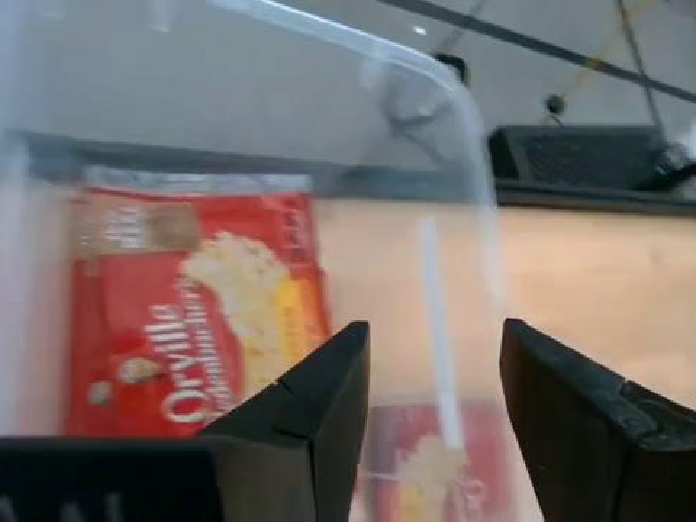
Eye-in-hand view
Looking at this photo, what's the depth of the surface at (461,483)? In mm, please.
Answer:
311 millimeters
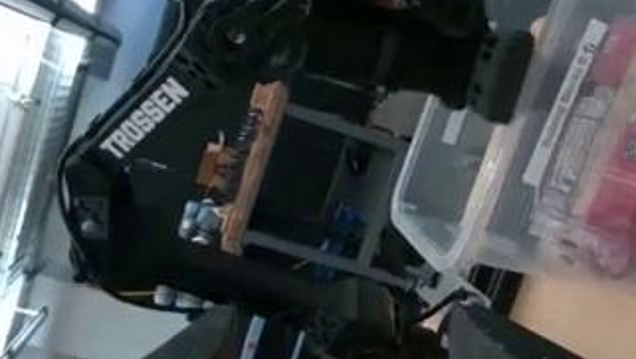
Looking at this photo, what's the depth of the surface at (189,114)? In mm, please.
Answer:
473 millimeters
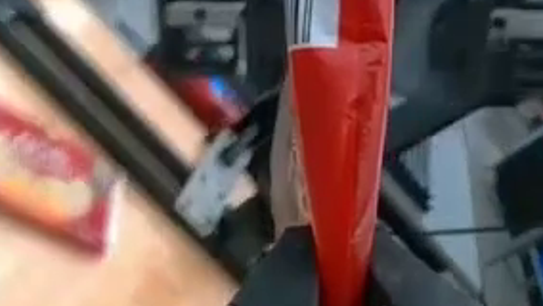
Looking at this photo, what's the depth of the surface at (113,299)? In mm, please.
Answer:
544 millimeters
